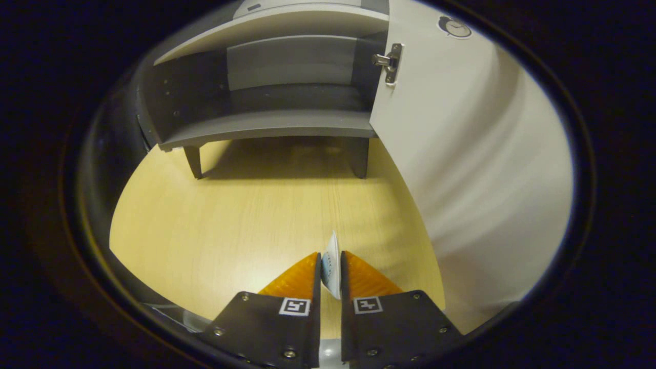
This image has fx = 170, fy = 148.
Using depth, how far is the grey cabinet at (271, 127) from the wooden counter at (230, 220), in centimeters?
Answer:
Straight line: 16.9 centimeters.
The wooden counter at (230, 220) and the grey cabinet at (271, 127): which of them is farther from the lens?
Answer:
The wooden counter lies farther out.
Kindly provide the distance between the spot at (293, 150) and the spot at (387, 71). Use centimeters.
Answer:
Looks like 25.8 centimeters.
distance the spot at (308, 290) and the spot at (330, 95)
Use centimeters.
Answer:
Roughly 33.8 centimeters.
For this photo, is the spot at (330, 95) or the spot at (387, 71) closer to the camera?
Answer:
Pretty sure it's the spot at (387, 71).
Guess how far the spot at (293, 257) is from the lens. Use centimeters.
Answer:
Its depth is about 20.4 centimeters.
Give the depth of the spot at (376, 110) relative to the camera. Use centimeters.
Answer:
The camera is 16.3 centimeters from the spot at (376, 110).
Need depth of the spot at (308, 290) from the camera. Use centimeters.
Answer:
Its depth is about 8.3 centimeters.
